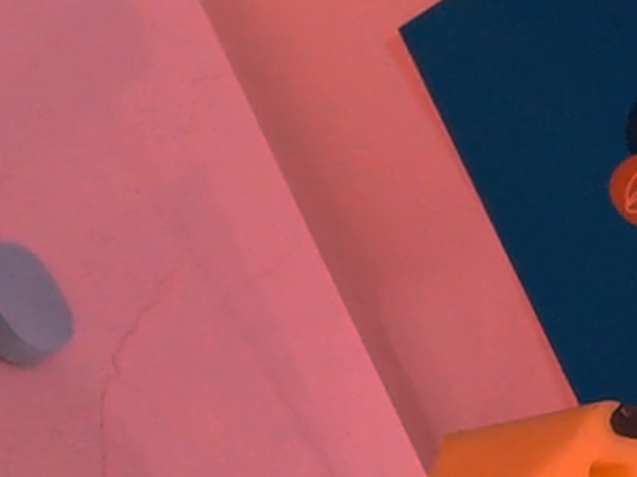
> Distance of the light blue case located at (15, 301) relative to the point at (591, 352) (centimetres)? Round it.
The distance is about 47 centimetres.
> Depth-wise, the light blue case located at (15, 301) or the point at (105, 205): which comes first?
It's the light blue case located at (15, 301).
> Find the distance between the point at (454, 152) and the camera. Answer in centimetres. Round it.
Maybe 75 centimetres.
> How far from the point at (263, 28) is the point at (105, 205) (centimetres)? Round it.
Looks like 35 centimetres.
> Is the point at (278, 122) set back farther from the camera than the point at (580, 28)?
Yes.
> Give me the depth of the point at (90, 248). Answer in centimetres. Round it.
Close to 51 centimetres.
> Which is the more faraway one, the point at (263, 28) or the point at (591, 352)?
The more distant is the point at (263, 28).
